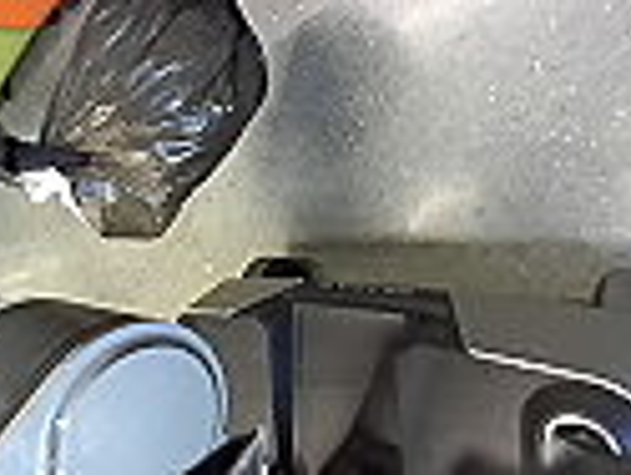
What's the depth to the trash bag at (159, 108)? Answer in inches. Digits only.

21.9

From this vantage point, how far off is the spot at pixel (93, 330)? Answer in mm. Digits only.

281

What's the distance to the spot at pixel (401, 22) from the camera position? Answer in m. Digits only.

0.644

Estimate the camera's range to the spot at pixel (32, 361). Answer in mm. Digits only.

271

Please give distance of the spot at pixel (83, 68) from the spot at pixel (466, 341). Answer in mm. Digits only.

534

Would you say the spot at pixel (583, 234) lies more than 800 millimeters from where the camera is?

no

